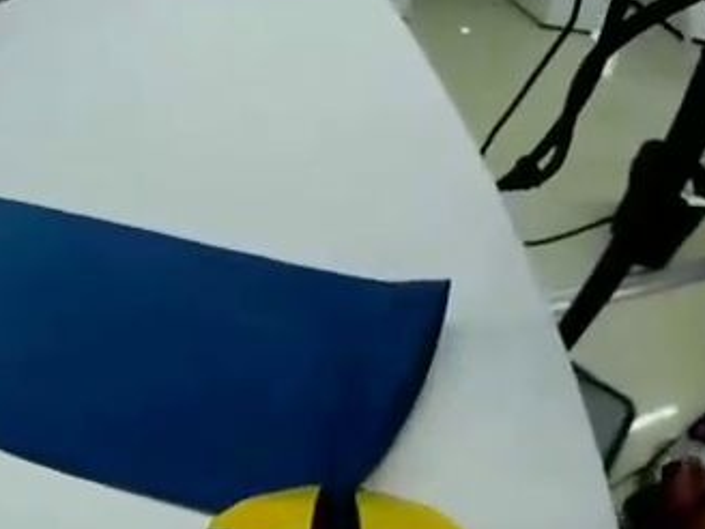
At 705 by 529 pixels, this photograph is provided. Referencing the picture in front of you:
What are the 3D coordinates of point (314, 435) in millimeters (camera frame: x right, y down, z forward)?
(-11, 50, 126)

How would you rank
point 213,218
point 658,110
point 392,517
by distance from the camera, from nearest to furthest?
point 392,517 → point 213,218 → point 658,110

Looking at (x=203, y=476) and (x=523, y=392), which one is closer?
(x=203, y=476)

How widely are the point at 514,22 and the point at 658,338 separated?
6.530 feet

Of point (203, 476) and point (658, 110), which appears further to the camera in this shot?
point (658, 110)

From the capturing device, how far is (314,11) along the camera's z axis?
1.165 ft

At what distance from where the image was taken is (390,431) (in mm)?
130

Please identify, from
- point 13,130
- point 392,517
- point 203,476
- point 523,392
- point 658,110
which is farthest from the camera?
point 658,110

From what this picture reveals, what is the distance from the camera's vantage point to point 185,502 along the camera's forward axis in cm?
11.6

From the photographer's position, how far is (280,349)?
0.486 ft

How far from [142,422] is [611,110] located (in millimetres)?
2064

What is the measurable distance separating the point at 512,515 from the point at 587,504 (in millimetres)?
26

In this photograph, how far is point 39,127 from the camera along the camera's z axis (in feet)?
0.85

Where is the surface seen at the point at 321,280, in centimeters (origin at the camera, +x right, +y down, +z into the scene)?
(-1.1, 0.6, 16.7)

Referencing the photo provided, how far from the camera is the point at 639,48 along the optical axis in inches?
86.17

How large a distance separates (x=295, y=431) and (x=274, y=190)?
0.378 feet

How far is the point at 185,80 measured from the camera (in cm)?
28.0

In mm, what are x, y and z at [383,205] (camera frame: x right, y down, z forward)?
(14, -26, 197)

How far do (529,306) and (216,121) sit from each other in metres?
0.19

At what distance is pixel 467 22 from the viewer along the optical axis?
2171mm

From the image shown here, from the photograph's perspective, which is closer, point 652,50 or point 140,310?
point 140,310

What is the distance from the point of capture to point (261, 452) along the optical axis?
12.2cm

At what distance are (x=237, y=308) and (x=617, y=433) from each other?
81.4cm
